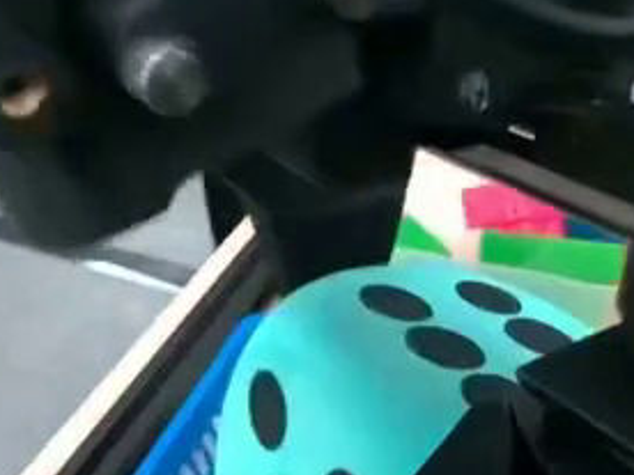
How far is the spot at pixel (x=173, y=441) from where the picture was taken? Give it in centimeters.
Approximately 24.1 centimeters.
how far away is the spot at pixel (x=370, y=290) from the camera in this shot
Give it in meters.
Somewhere near 0.166 meters.
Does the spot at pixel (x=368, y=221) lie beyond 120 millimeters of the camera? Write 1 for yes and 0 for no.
1
